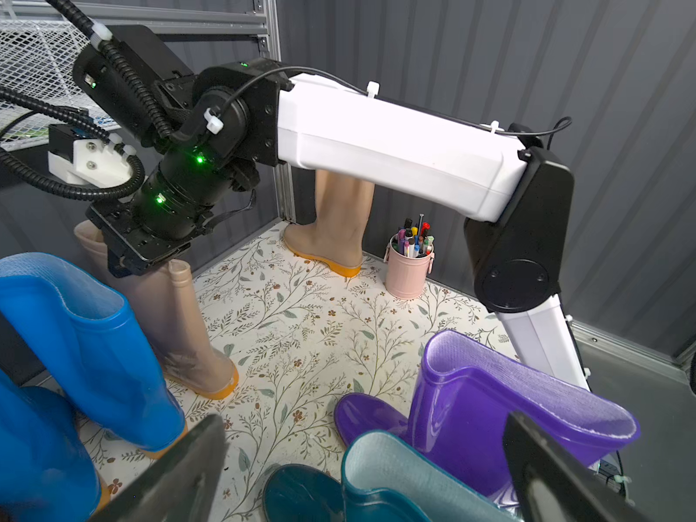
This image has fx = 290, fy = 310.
### Estimate how far from the lens point (610, 403) is. I need it in centimeters.
22.1 centimeters

### Camera distance of point (206, 470)? I need it in centimeters.
8.7 centimeters

### Tell me the distance from the camera to point (71, 429). I need it in centimeters.
39.4 centimeters

### What's the camera depth reading for point (260, 271)? I need it in centimeters.
72.5 centimeters

### What's the distance to point (410, 160) from the camera position? I need it in centimeters.
21.9 centimeters

